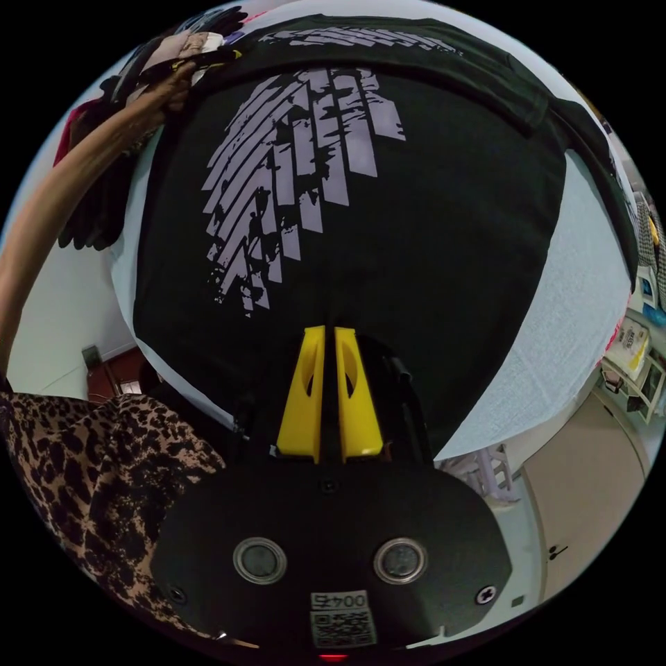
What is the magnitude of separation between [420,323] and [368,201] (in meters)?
0.110

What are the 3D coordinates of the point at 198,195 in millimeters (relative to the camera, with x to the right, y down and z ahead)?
(-164, -173, 161)

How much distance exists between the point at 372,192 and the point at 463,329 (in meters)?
0.139

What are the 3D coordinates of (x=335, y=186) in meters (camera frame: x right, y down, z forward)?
(0.002, -0.122, 0.127)

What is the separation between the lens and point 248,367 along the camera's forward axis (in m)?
0.224

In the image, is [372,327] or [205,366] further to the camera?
[205,366]

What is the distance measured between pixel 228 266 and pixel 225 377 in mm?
149

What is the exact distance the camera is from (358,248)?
147mm

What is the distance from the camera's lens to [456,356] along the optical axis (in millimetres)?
161

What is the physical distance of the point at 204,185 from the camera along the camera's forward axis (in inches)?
6.09

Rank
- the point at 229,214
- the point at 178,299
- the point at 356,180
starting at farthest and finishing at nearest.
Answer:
the point at 178,299 > the point at 229,214 > the point at 356,180

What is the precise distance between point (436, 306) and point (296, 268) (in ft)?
0.416

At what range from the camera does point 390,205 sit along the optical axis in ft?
0.411

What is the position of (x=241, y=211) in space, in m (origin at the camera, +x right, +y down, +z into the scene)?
(-0.092, -0.127, 0.158)

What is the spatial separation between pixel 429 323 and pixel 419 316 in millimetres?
12

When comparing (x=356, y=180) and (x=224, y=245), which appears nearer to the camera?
(x=356, y=180)

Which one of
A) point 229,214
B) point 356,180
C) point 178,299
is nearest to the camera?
point 356,180

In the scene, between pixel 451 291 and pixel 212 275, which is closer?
pixel 451 291

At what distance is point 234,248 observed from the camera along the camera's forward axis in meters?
0.175

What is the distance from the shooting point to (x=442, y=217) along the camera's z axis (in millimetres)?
118

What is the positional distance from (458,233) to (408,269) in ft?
0.170

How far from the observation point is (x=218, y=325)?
0.216 metres

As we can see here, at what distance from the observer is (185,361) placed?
261mm
